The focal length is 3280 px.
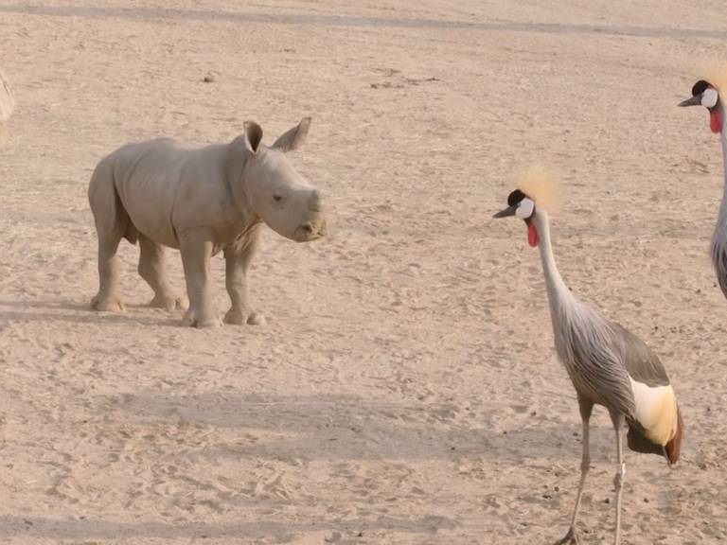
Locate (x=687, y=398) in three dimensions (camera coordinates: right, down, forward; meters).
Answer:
(1.54, 0.60, 15.60)

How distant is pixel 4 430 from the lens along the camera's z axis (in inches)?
563

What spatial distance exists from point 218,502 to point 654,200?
9.79 m

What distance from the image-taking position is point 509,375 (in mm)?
16094

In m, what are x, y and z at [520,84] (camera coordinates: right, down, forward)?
(1.40, -1.68, 29.33)

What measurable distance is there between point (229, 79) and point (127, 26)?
3.94 metres

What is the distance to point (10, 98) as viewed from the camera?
24405 mm

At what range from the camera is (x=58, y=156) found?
77.1 feet

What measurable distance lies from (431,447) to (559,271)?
509 cm

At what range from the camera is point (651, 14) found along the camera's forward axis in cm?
3572

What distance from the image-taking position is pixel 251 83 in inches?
1117

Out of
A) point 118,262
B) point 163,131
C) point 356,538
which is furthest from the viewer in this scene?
point 163,131

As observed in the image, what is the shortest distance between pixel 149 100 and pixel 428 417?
12.3m

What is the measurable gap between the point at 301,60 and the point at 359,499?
17.4 m

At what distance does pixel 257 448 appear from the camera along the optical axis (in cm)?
1420

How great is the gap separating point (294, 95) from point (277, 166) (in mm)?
11230

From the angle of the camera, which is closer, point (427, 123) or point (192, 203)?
point (192, 203)

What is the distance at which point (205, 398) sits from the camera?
15140 millimetres

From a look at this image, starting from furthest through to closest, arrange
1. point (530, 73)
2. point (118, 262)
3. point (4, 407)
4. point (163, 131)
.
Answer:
point (530, 73) > point (163, 131) > point (118, 262) > point (4, 407)

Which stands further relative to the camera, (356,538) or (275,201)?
(275,201)

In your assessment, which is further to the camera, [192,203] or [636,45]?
[636,45]

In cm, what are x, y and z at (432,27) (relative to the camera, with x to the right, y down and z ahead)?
(71, -252, 3378)

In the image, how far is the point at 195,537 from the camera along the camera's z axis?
1245cm
